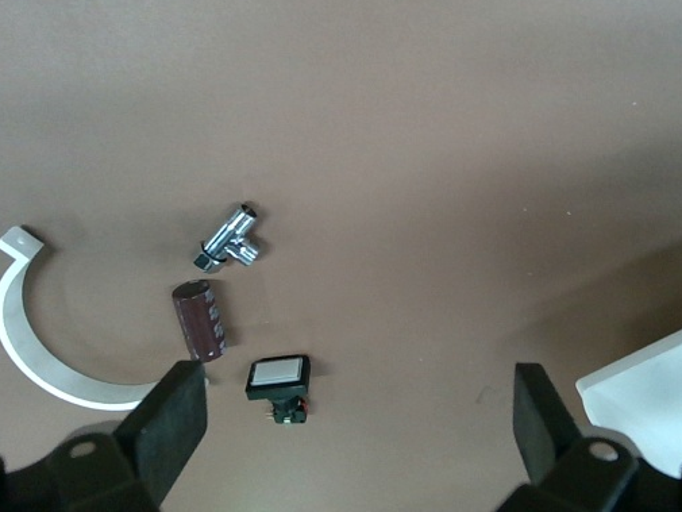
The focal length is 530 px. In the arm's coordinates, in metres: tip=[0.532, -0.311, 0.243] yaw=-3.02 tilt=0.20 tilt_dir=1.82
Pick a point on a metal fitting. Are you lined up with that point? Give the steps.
Metal fitting: pixel (230, 242)
Spot straight below the gripper: (369, 183)
Error right in the picture ≈ -0.107 m
Error up in the picture ≈ -0.039 m
Picture right, in the arm's axes = (cos(yaw), sin(yaw)) = (cos(-3.02), sin(-3.02)) = (-0.993, -0.121)
Picture up, in the arm's axes = (-sin(yaw), cos(yaw)) = (0.121, -0.993)
Move = error right · picture right + error up · picture up = -0.107 · (-0.993, -0.121) + (-0.039) · (0.121, -0.993) = (0.102, 0.052) m
New position = tip + move = (0.532, -0.311) + (0.102, 0.052) = (0.634, -0.259) m
Length of the move = √(0.102² + 0.052²) = 0.114 m
Lined up (within 0.02 m)? 0.114 ≥ 0.02, so no
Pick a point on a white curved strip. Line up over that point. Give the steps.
White curved strip: pixel (53, 376)
Spot straight below the gripper: (369, 183)
Error right in the picture ≈ -0.271 m
Error up in the picture ≈ -0.158 m
Picture right, in the arm's axes = (cos(yaw), sin(yaw)) = (cos(-3.02), sin(-3.02)) = (-0.993, -0.121)
Picture up, in the arm's axes = (-sin(yaw), cos(yaw)) = (0.121, -0.993)
Move = error right · picture right + error up · picture up = -0.271 · (-0.993, -0.121) + (-0.158) · (0.121, -0.993) = (0.250, 0.190) m
New position = tip + move = (0.532, -0.311) + (0.250, 0.190) = (0.782, -0.121) m
Length of the move = √(0.250² + 0.190²) = 0.314 m
Already lined up (within 0.02 m)? 0.314 ≥ 0.02, so no
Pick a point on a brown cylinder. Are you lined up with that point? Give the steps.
Brown cylinder: pixel (193, 299)
Spot straight below the gripper: (369, 183)
Error right in the picture ≈ -0.139 m
Error up in the picture ≈ -0.084 m
Picture right, in the arm's axes = (cos(yaw), sin(yaw)) = (cos(-3.02), sin(-3.02)) = (-0.993, -0.121)
Picture up, in the arm's axes = (-sin(yaw), cos(yaw)) = (0.121, -0.993)
Move = error right · picture right + error up · picture up = -0.139 · (-0.993, -0.121) + (-0.084) · (0.121, -0.993) = (0.128, 0.100) m
New position = tip + move = (0.532, -0.311) + (0.128, 0.100) = (0.660, -0.211) m
Length of the move = √(0.128² + 0.100²) = 0.162 m
Lined up (within 0.02 m)? 0.162 ≥ 0.02, so no
